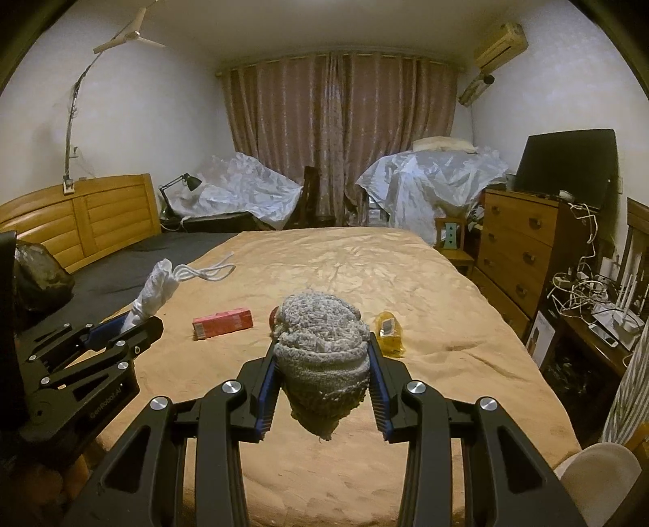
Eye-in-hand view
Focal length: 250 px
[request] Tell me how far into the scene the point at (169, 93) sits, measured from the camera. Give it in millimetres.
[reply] 1439 millimetres or so.
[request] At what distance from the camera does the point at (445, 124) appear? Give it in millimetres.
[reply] About 2130 millimetres from the camera.
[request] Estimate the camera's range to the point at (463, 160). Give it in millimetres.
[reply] Around 1742 millimetres.
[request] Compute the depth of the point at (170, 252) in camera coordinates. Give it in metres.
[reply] 1.166 metres, roughly.
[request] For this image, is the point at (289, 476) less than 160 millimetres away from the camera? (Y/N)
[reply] N
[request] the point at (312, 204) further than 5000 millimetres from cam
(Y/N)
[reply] N
